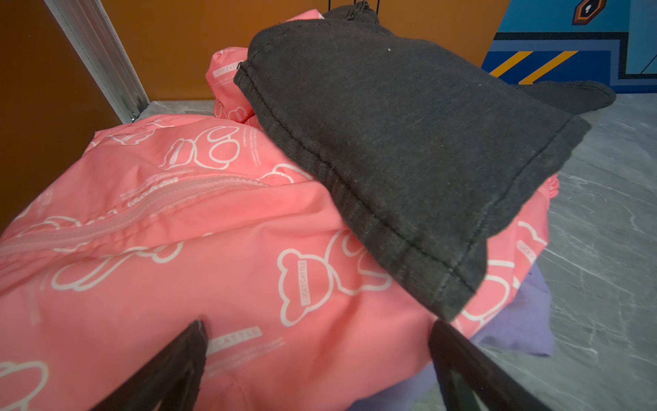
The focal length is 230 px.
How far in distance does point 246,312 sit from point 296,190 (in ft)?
0.20

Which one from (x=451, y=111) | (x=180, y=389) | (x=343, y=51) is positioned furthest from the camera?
(x=343, y=51)

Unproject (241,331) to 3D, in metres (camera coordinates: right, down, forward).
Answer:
(-0.034, 0.052, 0.098)

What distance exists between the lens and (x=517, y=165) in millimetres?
104

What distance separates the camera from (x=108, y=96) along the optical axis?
1.204 feet

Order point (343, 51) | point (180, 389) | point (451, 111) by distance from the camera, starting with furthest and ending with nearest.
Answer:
point (343, 51), point (451, 111), point (180, 389)

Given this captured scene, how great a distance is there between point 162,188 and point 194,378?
0.352ft

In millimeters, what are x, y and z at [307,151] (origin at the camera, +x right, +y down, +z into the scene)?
(-9, -28, 137)

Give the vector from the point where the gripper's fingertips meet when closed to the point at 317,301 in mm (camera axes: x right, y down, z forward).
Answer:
(-1, -9, 10)

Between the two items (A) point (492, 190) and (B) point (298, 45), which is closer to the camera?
(A) point (492, 190)

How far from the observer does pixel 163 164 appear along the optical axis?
175mm

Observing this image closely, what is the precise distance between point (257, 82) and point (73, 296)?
0.16 meters

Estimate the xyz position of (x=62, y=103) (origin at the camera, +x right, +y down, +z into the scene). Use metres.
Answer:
(-0.340, -0.120, 0.300)

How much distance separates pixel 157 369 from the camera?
0.07 meters

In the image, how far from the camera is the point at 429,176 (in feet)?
0.33

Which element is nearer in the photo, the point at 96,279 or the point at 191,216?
the point at 96,279

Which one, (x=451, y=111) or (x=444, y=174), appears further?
(x=451, y=111)

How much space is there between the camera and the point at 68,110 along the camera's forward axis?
30.8 cm

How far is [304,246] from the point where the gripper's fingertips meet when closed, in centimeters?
3.7

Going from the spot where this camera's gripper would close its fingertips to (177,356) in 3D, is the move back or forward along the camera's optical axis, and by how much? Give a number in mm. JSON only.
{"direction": "back", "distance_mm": 19}

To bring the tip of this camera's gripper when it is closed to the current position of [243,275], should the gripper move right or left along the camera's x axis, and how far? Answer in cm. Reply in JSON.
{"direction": "left", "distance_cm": 3.4}

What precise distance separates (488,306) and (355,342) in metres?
0.06

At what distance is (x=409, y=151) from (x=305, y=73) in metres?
0.09

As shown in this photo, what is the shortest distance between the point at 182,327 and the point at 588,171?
42.3 cm

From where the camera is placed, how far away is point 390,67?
0.15 meters

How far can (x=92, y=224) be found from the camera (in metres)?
0.16

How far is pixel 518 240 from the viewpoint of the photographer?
0.12 metres
